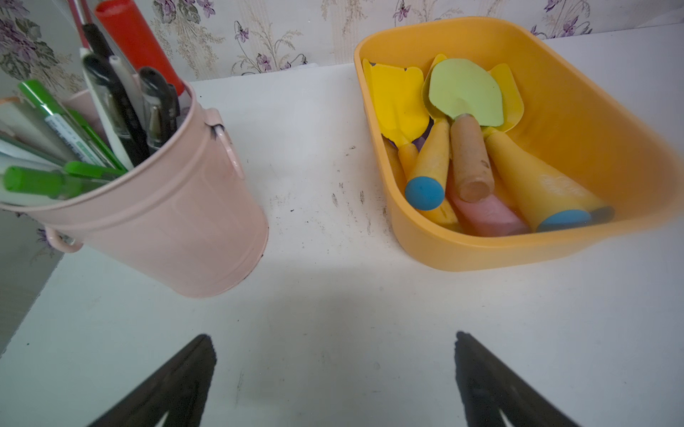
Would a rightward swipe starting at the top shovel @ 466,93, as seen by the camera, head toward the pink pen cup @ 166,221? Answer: no
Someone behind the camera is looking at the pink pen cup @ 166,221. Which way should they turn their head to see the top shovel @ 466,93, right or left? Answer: right
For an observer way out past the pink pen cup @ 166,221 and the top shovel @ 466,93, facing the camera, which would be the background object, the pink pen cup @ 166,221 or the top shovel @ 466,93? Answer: the pink pen cup
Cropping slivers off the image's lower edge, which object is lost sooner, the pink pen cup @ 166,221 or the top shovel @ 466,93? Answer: the pink pen cup
